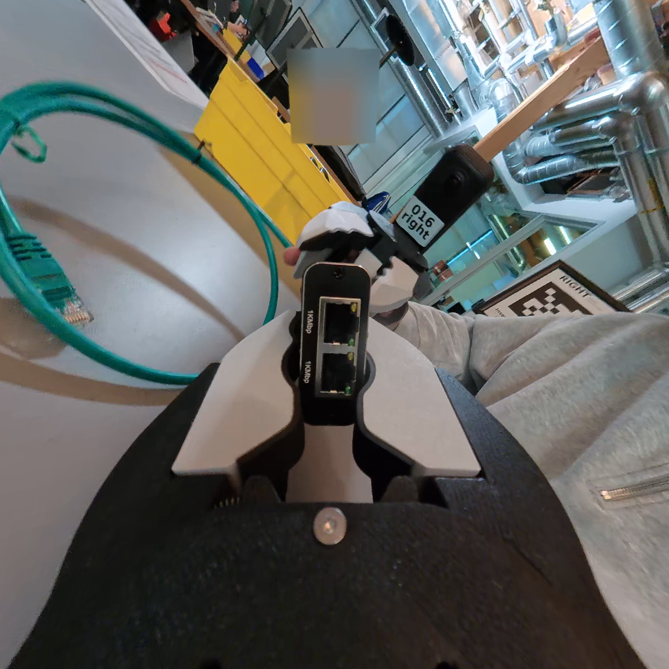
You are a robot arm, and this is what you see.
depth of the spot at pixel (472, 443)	0.07 m
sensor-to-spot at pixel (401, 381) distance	0.09 m
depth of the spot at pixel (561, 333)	0.35 m
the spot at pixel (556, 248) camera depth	3.70 m
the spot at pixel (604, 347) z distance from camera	0.32 m
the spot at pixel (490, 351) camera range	0.40 m
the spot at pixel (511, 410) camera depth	0.32 m
